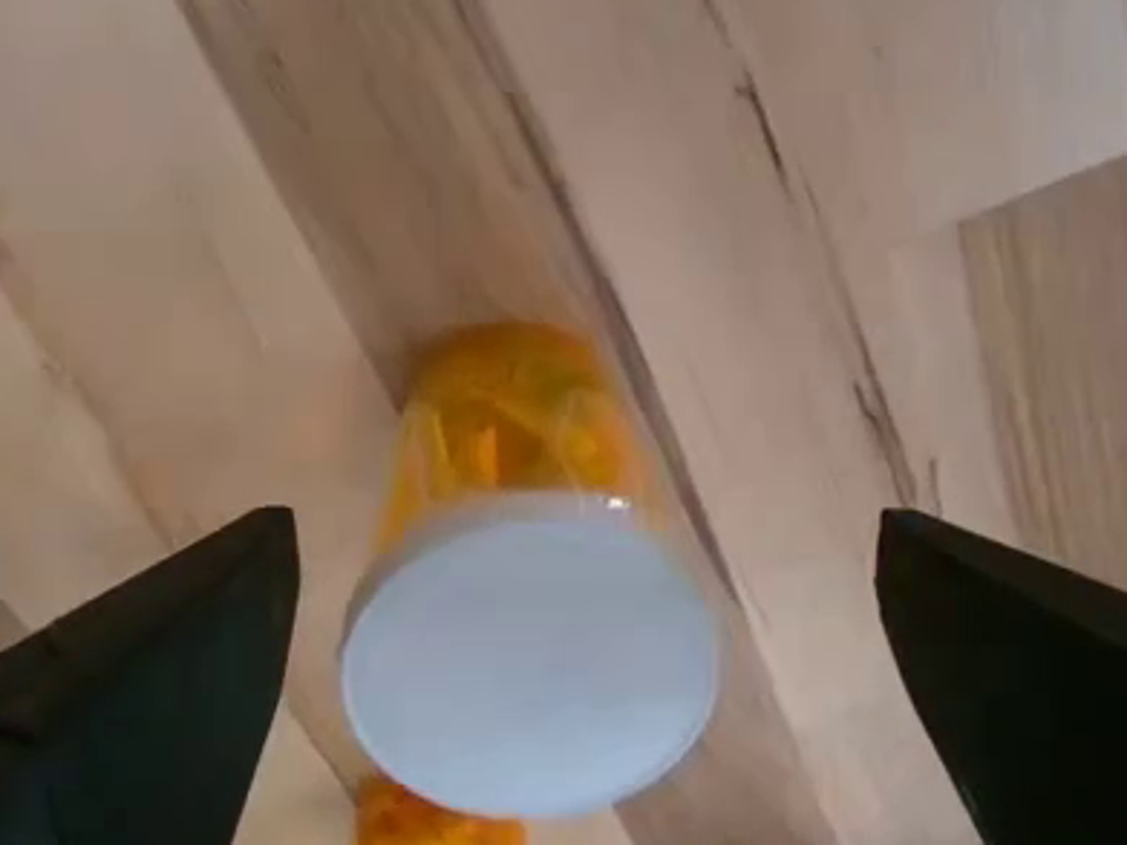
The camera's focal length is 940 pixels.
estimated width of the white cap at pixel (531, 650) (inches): 1.7
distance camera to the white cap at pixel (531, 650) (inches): 4.3
